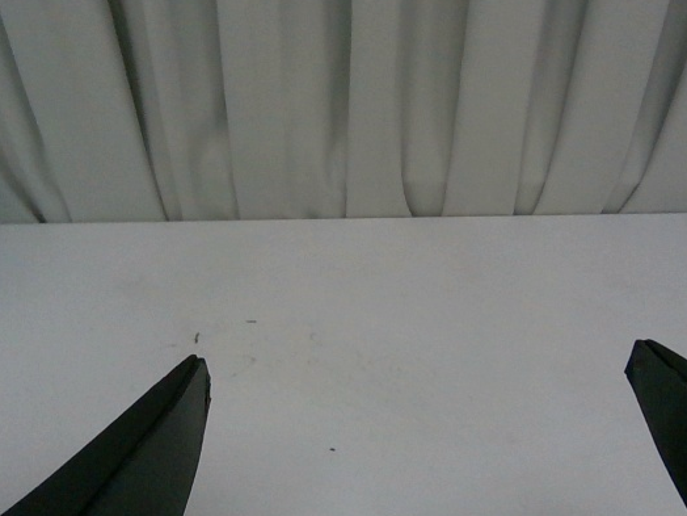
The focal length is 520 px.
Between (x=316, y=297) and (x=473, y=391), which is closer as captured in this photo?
(x=473, y=391)

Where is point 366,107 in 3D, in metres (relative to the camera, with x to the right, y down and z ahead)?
(0.025, -0.165, 0.565)

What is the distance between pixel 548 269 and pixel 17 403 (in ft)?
1.788

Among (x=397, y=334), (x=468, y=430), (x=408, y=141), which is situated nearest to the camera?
(x=468, y=430)

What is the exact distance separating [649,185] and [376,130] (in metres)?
0.343

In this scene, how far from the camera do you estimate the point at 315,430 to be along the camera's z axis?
0.408 meters

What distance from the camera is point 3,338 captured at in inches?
19.98

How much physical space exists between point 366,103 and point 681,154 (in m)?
0.374

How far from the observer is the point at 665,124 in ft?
1.911

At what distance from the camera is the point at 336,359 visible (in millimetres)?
473

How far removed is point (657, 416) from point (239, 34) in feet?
1.709

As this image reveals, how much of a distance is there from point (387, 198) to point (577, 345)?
26.8 centimetres

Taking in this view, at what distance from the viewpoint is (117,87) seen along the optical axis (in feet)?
1.827

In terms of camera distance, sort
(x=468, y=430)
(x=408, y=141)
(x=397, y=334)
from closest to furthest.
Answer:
(x=468, y=430) → (x=397, y=334) → (x=408, y=141)

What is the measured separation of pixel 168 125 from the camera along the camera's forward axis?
585 millimetres

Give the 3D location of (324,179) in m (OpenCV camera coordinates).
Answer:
(-0.022, -0.094, 0.621)

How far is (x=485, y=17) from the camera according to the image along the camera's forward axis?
1.677 feet

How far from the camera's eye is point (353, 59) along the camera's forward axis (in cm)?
53.2

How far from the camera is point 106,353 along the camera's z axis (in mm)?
485

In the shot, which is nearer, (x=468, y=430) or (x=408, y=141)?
(x=468, y=430)

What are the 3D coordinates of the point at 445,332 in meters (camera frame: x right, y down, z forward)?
(0.098, 0.072, 0.502)

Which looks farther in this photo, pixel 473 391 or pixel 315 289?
pixel 315 289

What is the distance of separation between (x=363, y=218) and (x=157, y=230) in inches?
10.58
